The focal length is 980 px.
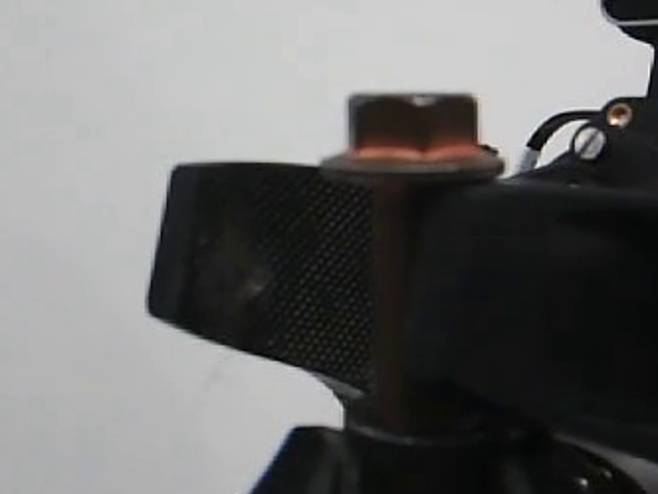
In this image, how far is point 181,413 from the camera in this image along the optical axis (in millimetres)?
843

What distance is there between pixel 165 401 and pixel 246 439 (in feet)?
0.274

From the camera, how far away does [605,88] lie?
63.6 cm

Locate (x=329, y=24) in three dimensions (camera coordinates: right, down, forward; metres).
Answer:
(0.001, -0.164, 0.719)

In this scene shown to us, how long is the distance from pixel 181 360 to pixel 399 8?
347 mm

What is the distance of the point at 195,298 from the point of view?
13.4 centimetres

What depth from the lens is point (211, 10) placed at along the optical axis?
76.8 cm

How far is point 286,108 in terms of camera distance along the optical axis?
74.0cm

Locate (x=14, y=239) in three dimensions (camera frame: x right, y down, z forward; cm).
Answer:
(-27.7, -0.7, 89.2)

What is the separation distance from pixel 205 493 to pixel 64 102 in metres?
0.351

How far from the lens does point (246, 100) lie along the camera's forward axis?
75.6 cm

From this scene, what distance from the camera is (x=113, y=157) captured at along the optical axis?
824mm

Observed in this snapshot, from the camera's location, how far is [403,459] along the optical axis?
0.336 feet

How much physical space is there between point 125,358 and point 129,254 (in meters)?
0.094

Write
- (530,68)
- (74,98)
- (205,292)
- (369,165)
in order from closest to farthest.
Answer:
(369,165), (205,292), (530,68), (74,98)

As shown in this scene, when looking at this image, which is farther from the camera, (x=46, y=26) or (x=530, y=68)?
(x=46, y=26)

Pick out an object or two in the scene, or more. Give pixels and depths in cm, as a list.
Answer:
- bolt (397, 280): 10.3 cm

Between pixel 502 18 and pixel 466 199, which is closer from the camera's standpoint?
pixel 466 199
